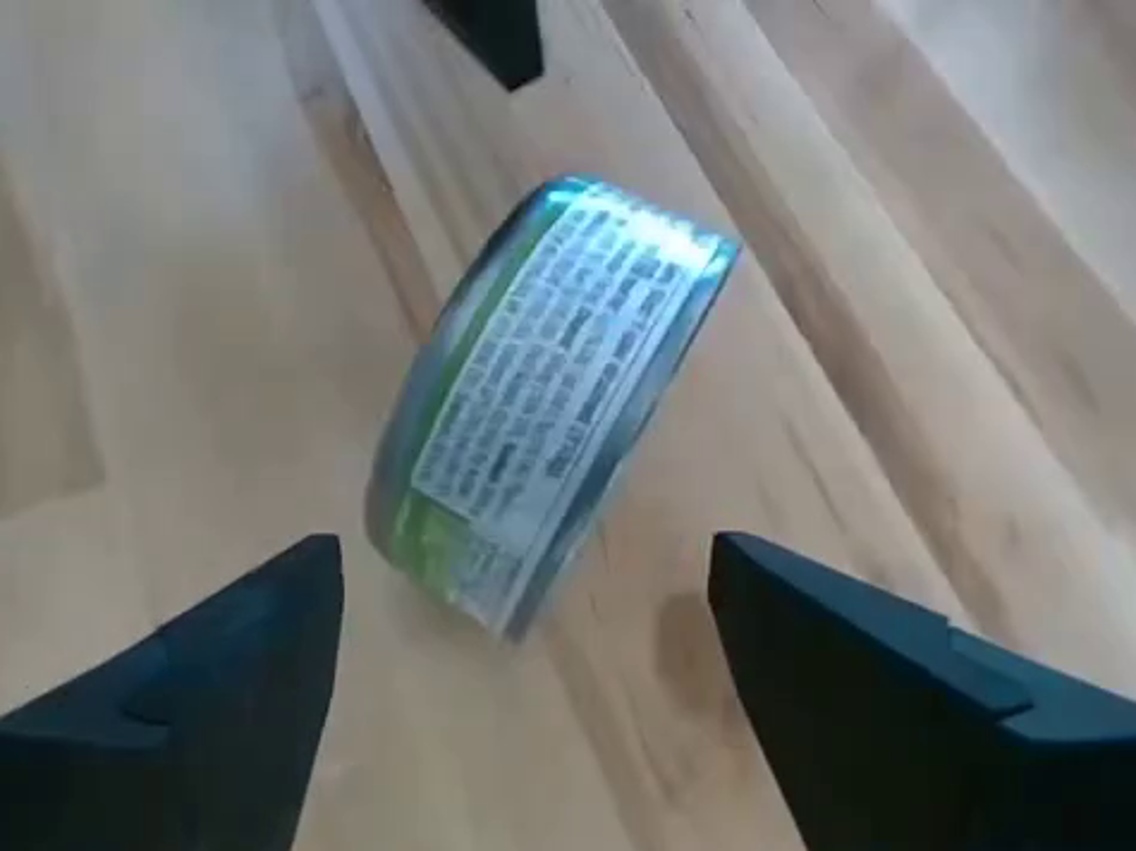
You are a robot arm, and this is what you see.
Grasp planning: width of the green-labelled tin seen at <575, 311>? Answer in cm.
3.5 cm
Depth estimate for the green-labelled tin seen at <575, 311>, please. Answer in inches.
4.7 in
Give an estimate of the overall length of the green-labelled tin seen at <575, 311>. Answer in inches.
2.9 in
